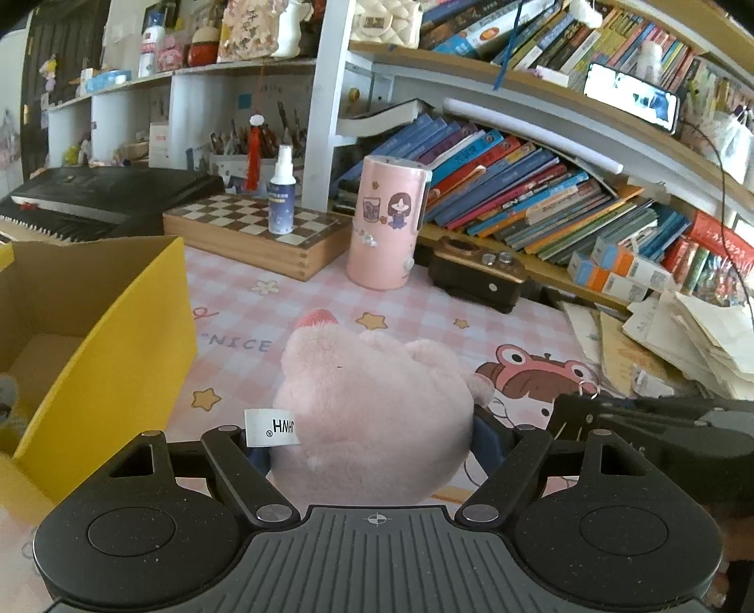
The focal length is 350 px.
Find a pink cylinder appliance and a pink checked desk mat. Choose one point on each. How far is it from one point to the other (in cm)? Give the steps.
Pink cylinder appliance: at (387, 222), depth ≈ 39.8 cm
Pink checked desk mat: at (283, 311), depth ≈ 37.8 cm
Difference in the image plane ≈ 15.5 cm
Depth difference = 39.8 − 37.8 = 2.0 cm
Distance = √(difference in the image plane² + depth difference²) = √(15.5² + 2.0²) = 15.6 cm
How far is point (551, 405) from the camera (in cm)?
32.2
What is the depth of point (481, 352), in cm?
37.5
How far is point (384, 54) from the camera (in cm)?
40.4
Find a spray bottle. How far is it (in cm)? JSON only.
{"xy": [282, 194], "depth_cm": 40.5}
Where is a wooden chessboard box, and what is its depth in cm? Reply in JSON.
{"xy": [255, 236], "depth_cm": 42.8}
